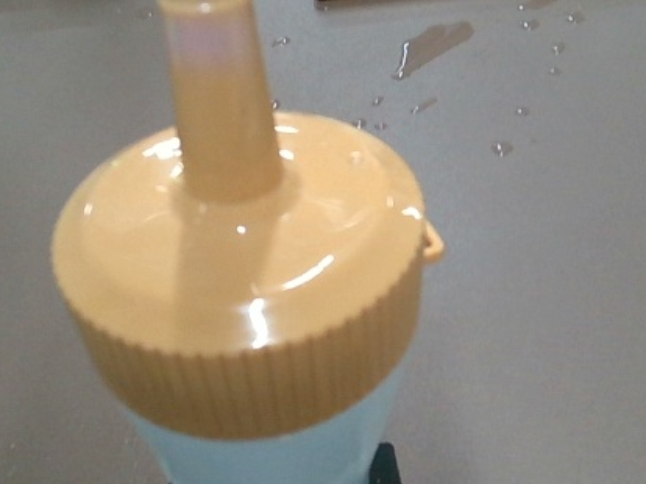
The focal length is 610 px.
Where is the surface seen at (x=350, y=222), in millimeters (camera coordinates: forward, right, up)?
(74, 3, 2)

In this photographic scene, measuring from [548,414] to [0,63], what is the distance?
403 mm

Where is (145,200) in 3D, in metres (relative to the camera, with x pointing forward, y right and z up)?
(0.077, -0.022, 0.005)

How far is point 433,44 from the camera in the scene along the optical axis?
1.221 feet

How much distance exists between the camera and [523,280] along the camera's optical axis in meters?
0.260

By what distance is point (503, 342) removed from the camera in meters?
0.243

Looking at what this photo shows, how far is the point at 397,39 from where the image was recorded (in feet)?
1.245

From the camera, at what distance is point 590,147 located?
305mm

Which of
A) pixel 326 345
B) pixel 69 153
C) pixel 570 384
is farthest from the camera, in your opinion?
pixel 69 153

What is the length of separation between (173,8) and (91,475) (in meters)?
0.211

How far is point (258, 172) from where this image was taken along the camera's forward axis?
0.075 metres

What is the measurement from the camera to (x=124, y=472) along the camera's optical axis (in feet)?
0.744

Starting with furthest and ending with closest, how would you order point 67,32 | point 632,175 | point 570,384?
point 67,32 → point 632,175 → point 570,384

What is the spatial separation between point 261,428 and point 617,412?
7.52 inches

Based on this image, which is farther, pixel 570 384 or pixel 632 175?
pixel 632 175

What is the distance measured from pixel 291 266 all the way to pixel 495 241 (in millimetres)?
221

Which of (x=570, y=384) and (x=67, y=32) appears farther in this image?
(x=67, y=32)

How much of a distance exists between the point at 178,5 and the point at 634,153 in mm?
291

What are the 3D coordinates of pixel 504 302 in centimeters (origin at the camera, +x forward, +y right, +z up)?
(25.4, 7.7, -2.5)

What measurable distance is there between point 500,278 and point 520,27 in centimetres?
19.2

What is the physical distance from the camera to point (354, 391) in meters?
0.076

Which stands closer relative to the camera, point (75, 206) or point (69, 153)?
point (75, 206)

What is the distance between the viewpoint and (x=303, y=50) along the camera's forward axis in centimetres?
38.3
